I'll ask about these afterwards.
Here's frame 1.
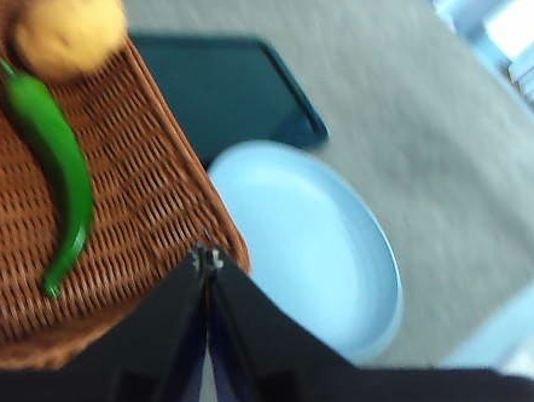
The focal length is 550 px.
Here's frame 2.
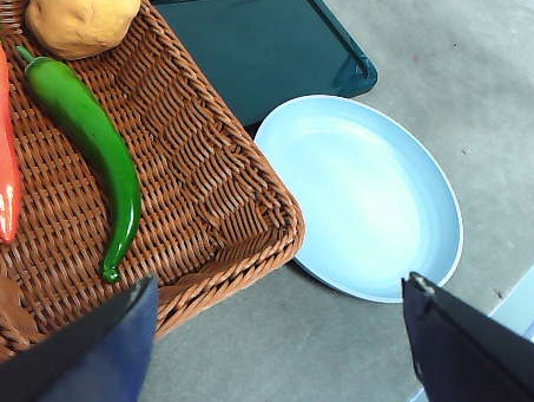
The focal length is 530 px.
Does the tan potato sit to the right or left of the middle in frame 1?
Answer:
left
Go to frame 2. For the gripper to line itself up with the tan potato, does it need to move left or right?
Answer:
left
